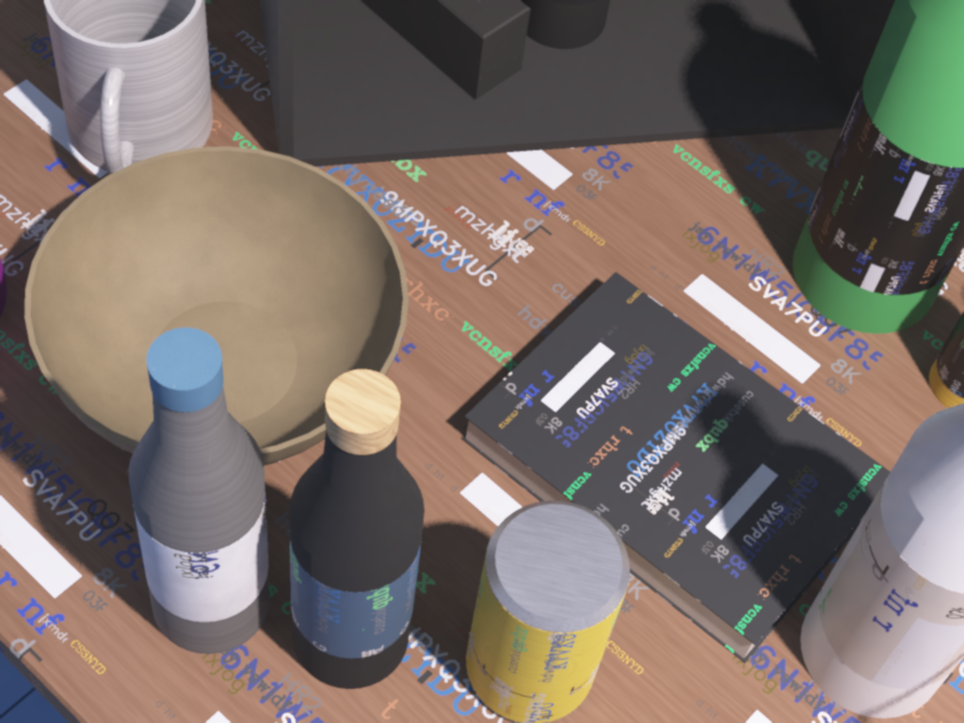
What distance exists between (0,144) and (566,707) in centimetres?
48.2

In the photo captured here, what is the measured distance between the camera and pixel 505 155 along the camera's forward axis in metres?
1.06

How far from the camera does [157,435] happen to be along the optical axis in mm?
728

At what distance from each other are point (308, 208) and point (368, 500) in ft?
0.94

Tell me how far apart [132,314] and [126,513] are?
4.73 inches

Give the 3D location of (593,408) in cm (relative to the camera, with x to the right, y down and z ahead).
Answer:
(6.1, 2.5, 94.0)

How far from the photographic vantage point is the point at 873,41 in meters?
1.05

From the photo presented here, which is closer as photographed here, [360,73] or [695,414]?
[695,414]

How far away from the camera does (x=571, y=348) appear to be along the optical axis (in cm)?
95.9

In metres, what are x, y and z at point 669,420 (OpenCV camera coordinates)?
(0.102, 0.032, 0.940)

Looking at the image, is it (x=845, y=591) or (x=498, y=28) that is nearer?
(x=845, y=591)

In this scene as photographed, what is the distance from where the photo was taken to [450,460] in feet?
3.09

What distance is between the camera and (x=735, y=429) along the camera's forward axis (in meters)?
0.94

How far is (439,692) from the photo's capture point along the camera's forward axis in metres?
0.87

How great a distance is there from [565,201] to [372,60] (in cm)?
15.6

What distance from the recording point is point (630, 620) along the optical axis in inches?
35.46

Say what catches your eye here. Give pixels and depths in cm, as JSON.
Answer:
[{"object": "bottle", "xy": [355, 539], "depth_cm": 74.0}, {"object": "bowl", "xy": [223, 275], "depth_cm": 98.6}]
